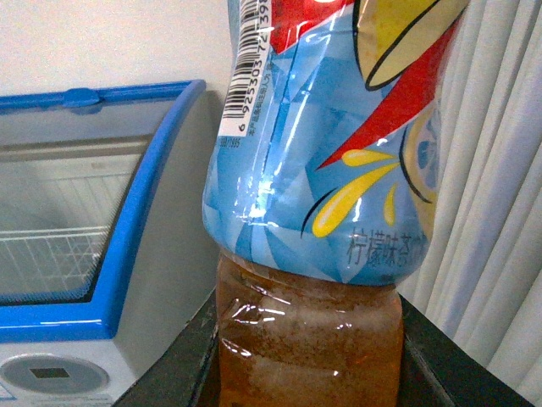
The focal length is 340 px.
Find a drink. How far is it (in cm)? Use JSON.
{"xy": [322, 170], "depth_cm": 6.3}
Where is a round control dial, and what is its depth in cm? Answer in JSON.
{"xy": [51, 373], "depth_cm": 41.0}
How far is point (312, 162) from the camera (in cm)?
6.3
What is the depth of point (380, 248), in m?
0.065
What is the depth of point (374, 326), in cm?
6.8
